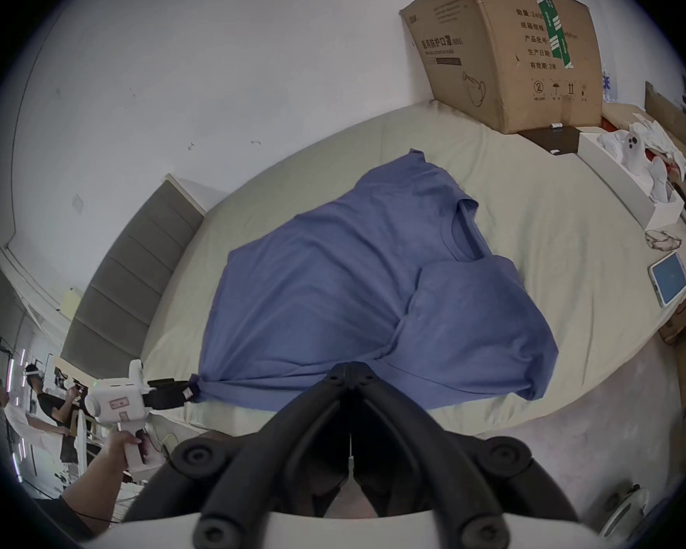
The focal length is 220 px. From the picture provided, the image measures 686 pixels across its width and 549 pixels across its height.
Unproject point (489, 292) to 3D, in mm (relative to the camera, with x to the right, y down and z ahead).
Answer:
(191, 24, 247)

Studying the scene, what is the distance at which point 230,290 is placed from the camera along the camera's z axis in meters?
0.525

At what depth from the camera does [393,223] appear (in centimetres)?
40.6

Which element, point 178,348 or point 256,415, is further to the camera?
point 178,348

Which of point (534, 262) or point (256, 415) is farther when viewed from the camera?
point (256, 415)

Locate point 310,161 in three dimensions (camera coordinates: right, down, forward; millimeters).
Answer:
(-136, -462, 827)

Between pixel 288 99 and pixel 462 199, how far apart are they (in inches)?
38.41

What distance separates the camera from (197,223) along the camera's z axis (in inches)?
45.93

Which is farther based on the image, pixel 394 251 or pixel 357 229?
pixel 357 229

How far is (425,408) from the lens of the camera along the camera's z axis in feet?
0.709

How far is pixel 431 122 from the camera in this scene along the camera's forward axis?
625mm

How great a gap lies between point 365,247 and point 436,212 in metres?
0.151

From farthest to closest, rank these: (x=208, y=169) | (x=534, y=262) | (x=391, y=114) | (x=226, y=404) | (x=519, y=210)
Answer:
(x=208, y=169)
(x=391, y=114)
(x=226, y=404)
(x=519, y=210)
(x=534, y=262)

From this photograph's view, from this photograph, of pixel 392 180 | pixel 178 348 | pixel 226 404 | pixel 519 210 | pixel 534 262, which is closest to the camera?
pixel 534 262

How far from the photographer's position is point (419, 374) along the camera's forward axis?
24.1cm

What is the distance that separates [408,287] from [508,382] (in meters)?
0.191

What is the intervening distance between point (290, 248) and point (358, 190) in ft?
0.680

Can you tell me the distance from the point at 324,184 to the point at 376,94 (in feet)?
2.141

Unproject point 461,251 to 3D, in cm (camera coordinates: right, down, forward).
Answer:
(18.5, -3.6, 31.2)

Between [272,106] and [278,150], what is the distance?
243 mm

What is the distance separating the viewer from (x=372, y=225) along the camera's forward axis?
0.427 meters

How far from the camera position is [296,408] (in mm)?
68

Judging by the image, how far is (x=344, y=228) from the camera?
456 mm
